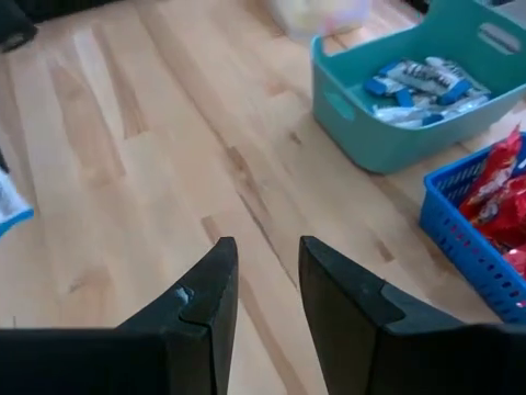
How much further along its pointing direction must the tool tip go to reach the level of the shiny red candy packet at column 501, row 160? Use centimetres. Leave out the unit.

17.1

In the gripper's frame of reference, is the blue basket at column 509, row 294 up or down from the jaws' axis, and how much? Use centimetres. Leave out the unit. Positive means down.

9.1

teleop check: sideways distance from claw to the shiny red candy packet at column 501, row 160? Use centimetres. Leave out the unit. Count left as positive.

-18.8

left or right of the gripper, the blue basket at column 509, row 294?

right

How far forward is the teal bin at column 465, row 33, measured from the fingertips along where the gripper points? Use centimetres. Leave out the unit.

32.5

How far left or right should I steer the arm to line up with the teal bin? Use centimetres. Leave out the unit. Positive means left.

-22.9

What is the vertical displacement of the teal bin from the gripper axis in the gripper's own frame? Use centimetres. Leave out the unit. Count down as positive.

-8.6

